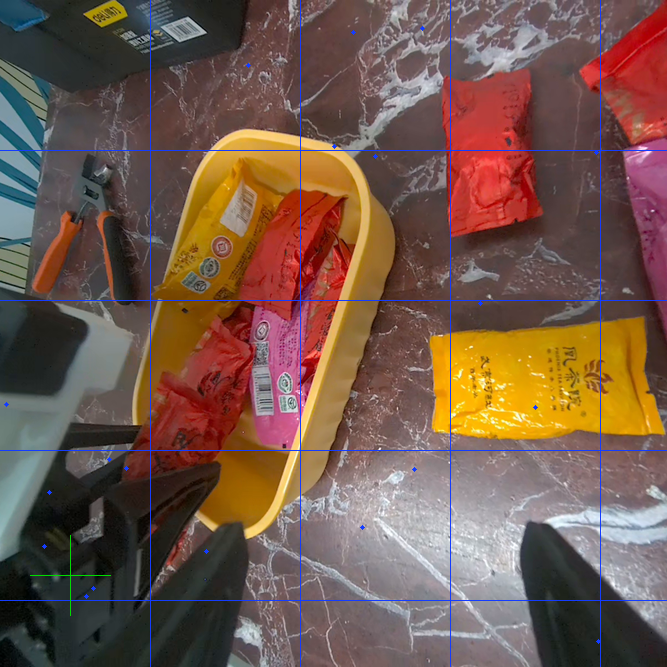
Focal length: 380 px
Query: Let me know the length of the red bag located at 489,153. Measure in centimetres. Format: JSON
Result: {"estimate_cm": 9.3}
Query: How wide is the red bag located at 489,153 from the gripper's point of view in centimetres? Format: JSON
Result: {"estimate_cm": 4.8}
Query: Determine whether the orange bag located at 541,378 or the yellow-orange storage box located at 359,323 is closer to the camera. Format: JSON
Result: {"estimate": "orange bag"}
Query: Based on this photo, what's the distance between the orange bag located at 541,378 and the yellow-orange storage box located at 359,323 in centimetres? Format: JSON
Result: {"estimate_cm": 11.4}
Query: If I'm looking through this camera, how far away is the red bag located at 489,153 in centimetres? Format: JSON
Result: {"estimate_cm": 21.8}
